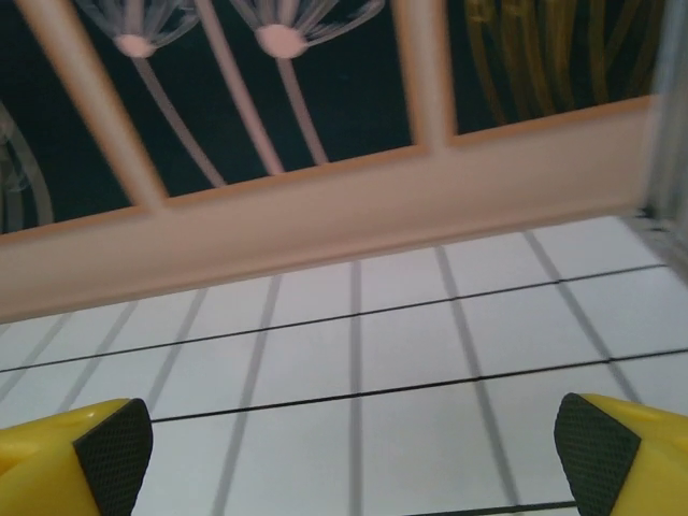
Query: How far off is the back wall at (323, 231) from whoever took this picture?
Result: 54.1cm from the camera.
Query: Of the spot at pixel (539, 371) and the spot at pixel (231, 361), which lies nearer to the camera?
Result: The spot at pixel (539, 371) is closer to the camera.
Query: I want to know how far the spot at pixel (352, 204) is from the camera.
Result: I'd say 52.0cm.
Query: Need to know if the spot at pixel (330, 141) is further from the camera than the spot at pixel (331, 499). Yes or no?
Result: Yes.
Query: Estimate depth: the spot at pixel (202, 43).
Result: I'd estimate 42.6cm.
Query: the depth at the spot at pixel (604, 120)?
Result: The depth is 45.8cm.
